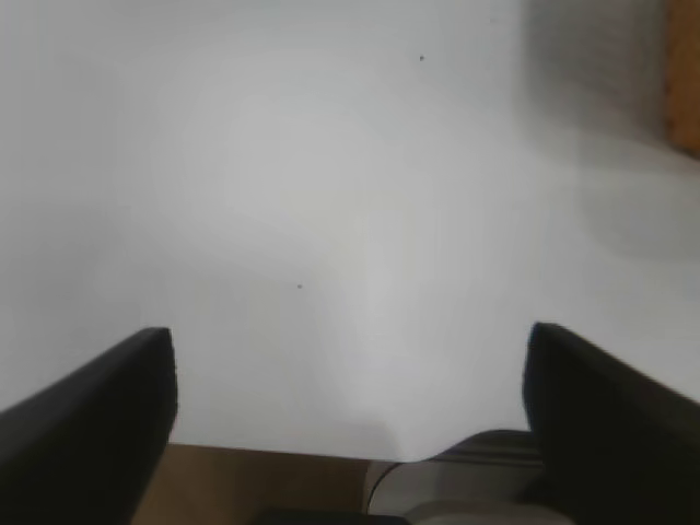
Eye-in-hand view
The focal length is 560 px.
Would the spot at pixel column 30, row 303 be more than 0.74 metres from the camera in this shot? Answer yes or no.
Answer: No.
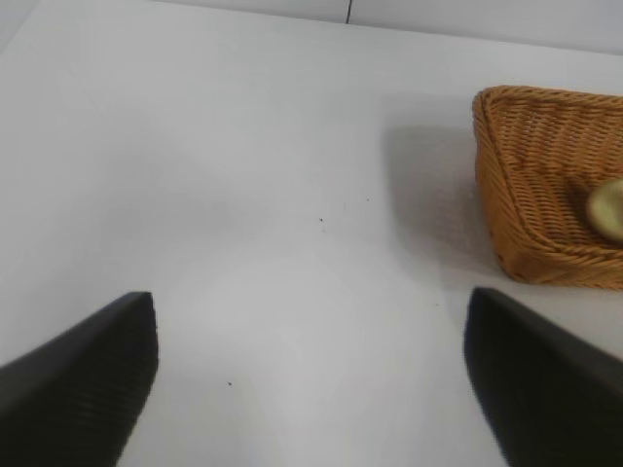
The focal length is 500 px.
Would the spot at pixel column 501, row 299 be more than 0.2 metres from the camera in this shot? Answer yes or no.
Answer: No.
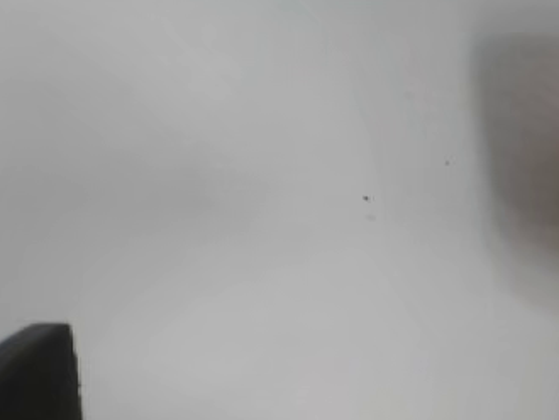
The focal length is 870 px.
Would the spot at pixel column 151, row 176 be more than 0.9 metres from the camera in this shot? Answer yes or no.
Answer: No.
